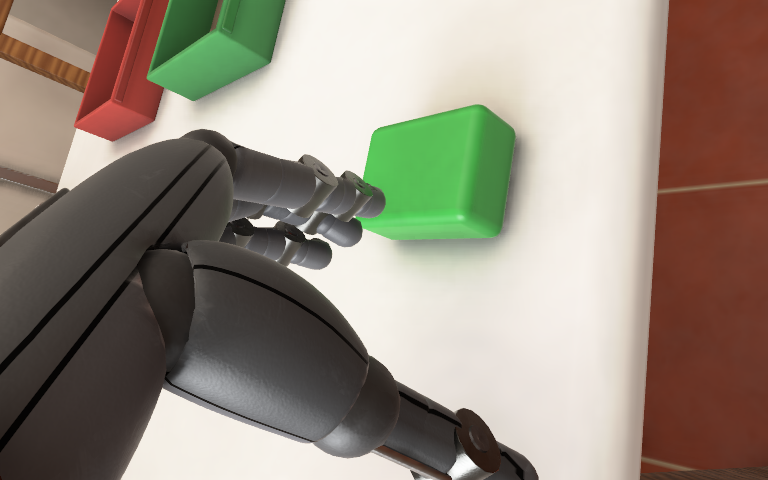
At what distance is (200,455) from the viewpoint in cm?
32.0

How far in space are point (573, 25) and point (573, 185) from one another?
6.9 cm

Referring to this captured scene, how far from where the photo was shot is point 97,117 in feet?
1.879

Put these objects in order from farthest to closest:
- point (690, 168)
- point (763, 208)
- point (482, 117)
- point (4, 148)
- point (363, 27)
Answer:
point (4, 148) > point (690, 168) > point (763, 208) > point (363, 27) > point (482, 117)

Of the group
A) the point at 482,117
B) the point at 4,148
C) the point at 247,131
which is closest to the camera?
the point at 482,117

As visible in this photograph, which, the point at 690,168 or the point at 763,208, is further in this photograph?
the point at 690,168

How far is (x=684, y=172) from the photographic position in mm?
925

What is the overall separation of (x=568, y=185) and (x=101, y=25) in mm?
2779

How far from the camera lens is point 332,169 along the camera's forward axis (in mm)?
305

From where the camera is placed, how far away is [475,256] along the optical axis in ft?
0.711

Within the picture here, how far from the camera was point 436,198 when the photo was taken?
0.662 feet

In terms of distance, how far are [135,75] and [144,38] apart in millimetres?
42

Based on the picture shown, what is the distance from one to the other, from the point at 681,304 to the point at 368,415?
923mm

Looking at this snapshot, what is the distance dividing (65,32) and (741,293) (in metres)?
2.642

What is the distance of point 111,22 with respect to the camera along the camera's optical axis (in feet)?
2.121

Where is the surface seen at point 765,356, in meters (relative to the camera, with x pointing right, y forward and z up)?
(0.554, 0.775, -0.169)

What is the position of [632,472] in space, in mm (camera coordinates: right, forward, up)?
(79, 169, -74)

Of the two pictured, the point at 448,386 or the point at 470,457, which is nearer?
the point at 470,457

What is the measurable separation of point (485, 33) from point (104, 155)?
0.569 m

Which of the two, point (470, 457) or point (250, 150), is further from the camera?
point (250, 150)

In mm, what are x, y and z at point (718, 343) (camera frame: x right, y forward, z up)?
(514, 820, -159)

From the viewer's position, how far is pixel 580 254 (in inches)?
7.29

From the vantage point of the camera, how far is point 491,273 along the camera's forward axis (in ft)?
0.685
